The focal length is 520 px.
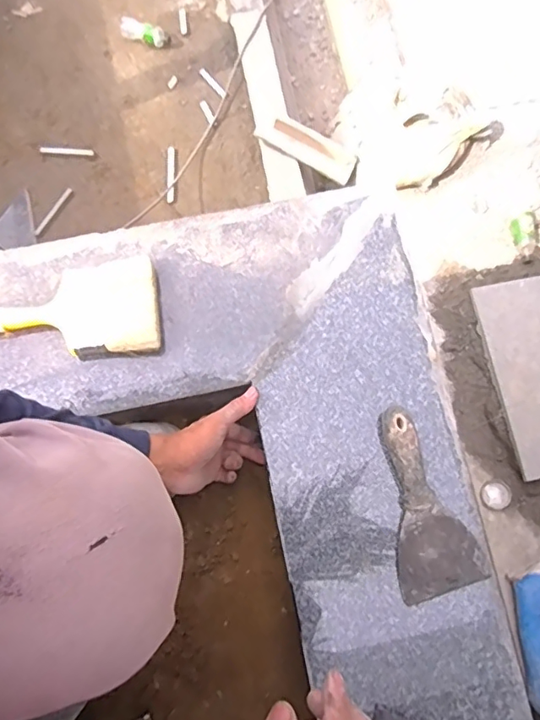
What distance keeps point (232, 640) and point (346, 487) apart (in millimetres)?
236

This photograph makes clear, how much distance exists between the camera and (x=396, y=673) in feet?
1.601

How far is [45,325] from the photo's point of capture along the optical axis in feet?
1.971

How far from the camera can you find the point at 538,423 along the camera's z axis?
4.948 ft

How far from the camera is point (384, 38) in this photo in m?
1.985

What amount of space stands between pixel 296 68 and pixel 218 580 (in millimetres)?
2187

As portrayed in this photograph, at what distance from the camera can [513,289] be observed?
63.96 inches

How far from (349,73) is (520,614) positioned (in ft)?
6.366

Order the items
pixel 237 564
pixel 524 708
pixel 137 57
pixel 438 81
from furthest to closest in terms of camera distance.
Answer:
pixel 137 57 > pixel 438 81 > pixel 237 564 > pixel 524 708

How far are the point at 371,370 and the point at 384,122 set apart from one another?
1542mm

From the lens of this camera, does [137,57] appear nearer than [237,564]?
No

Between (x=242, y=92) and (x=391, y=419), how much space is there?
177.6cm

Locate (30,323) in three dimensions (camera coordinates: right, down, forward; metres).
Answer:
(-0.265, -0.037, 0.596)

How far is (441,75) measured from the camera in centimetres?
185.5

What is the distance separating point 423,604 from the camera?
50.8cm

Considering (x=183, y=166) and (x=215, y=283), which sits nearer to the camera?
(x=215, y=283)

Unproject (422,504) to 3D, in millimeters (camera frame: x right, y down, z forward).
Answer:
(159, 153, 525)

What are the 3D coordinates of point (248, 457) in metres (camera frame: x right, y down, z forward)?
(-0.026, 0.125, 0.643)

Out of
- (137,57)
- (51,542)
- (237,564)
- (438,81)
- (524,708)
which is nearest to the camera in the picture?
(51,542)

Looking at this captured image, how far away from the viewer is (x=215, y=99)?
198.1cm

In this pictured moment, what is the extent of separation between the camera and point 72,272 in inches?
23.95

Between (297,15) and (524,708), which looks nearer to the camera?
(524,708)

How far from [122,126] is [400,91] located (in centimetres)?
96.7
